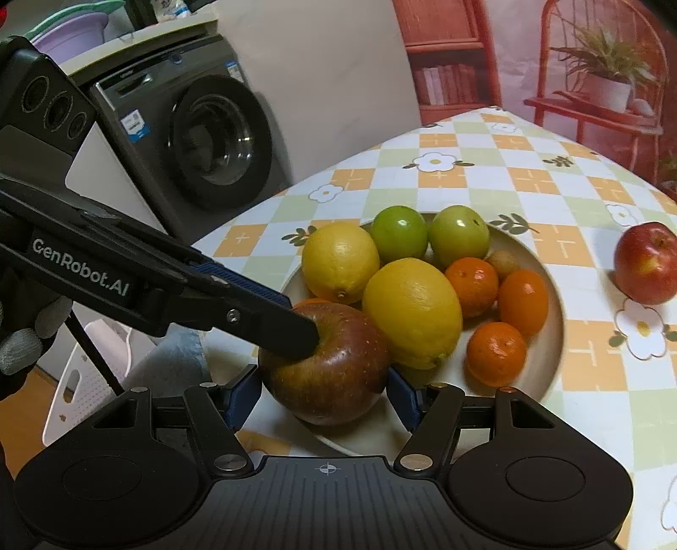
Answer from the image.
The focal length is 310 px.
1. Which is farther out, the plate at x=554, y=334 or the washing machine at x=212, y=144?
washing machine
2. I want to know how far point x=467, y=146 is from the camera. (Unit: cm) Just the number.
36.1
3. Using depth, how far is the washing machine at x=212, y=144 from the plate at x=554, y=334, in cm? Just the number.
121.1
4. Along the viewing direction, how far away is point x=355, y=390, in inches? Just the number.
4.8
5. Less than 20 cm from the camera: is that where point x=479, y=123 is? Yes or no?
no
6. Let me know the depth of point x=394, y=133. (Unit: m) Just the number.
1.011
